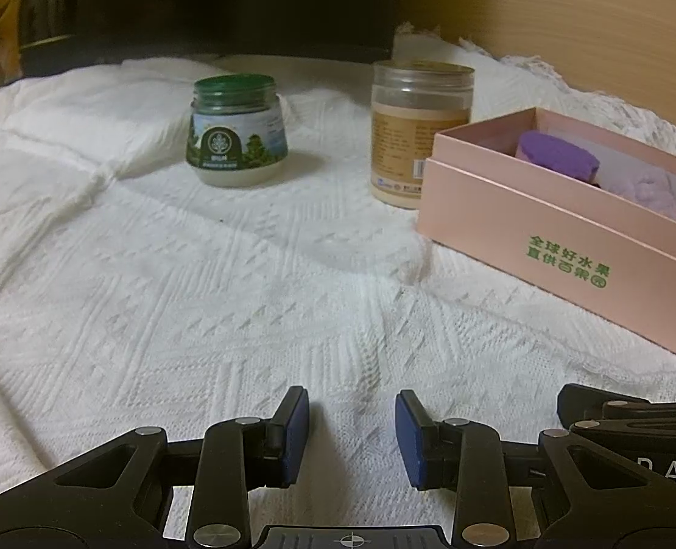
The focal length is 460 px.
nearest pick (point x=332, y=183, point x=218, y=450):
Point x=218, y=450
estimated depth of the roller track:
Roller track not found
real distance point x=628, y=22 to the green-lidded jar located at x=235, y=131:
42 cm
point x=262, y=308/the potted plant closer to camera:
Not in the image
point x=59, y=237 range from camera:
27 cm
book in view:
False
